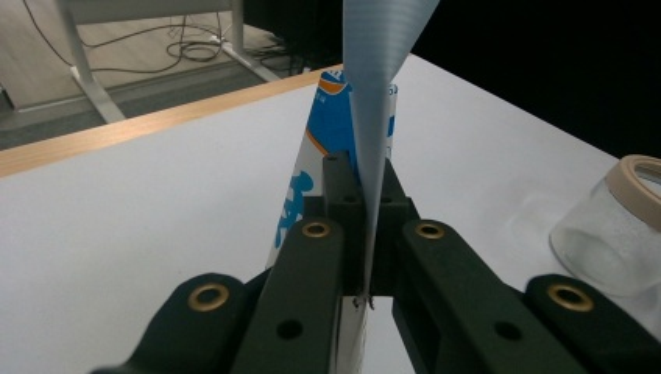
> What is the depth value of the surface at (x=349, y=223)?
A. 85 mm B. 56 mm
A
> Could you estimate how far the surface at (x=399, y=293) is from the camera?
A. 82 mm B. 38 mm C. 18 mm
A
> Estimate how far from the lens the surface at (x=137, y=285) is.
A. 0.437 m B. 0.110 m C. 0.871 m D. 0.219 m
D
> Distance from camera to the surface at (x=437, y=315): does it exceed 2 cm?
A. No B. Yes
B
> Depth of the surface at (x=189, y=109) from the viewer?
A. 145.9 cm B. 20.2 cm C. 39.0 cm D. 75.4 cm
C
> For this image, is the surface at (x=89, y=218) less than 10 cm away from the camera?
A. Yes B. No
B
